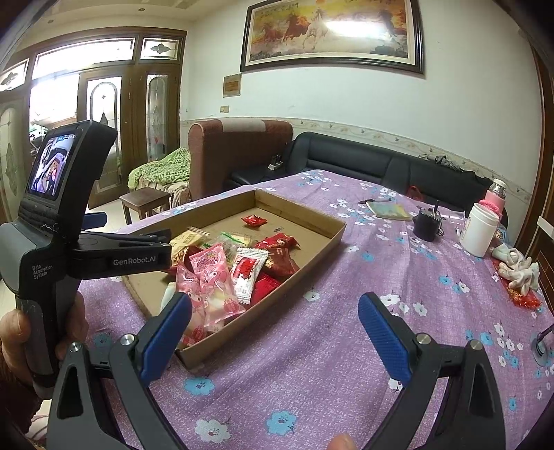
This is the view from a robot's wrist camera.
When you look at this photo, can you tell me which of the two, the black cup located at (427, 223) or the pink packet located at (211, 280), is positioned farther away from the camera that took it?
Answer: The black cup.
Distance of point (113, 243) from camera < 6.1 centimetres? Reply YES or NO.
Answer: NO.
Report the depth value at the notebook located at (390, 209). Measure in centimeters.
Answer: 48.8 centimetres.
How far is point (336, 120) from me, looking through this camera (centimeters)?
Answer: 162.6 centimetres.
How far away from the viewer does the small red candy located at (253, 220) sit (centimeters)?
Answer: 36.2 centimetres.
